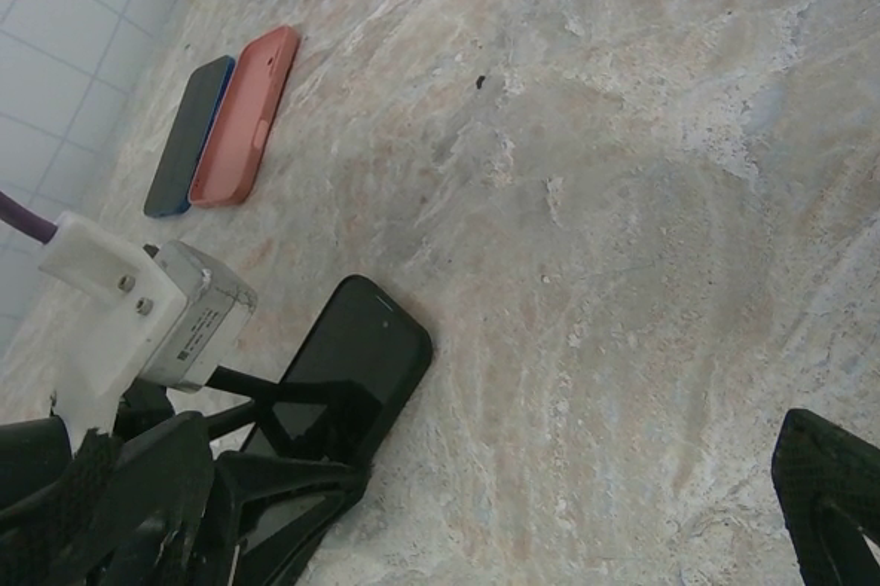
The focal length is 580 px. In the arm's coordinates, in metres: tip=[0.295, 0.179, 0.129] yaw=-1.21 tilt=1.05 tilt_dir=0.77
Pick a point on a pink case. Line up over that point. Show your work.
Pink case: at (229, 162)
Going straight down, the gripper lands at: (710, 480)
Offset right in the image ≈ -0.317 m
Offset up in the image ≈ 0.234 m
Image right, in the arm's axes = (cos(yaw), sin(yaw)) = (cos(-1.21), sin(-1.21)) = (0.353, -0.936)
Image up, in the arm's axes = (-sin(yaw), cos(yaw)) = (0.936, 0.353)
Move = offset right × image right + offset up × image up = -0.317 × (0.353, -0.936) + 0.234 × (0.936, 0.353) = (0.107, 0.379) m
Goal = tip + move = (0.295, 0.179) + (0.107, 0.379) = (0.402, 0.558) m
Distance to move = √(0.107² + 0.379²) = 0.394 m
Lined up before moving (within 0.02 m)? 0.394 ≥ 0.02, so no
